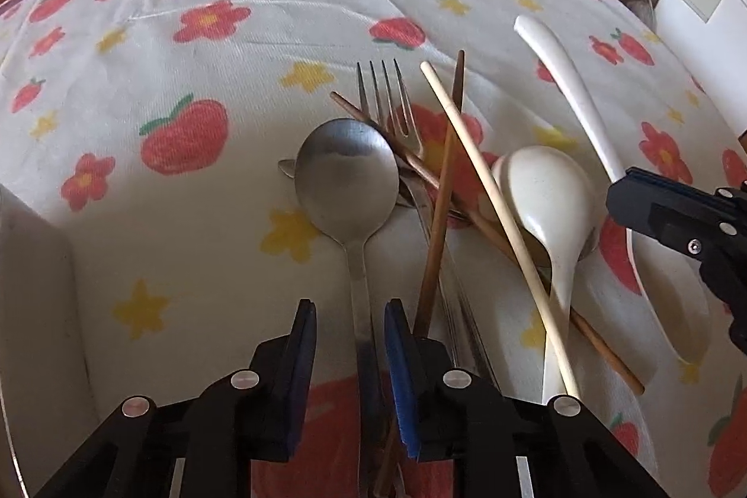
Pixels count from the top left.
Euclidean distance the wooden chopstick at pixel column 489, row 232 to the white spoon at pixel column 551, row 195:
1.2 inches
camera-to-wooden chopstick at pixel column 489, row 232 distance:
5.7 inches
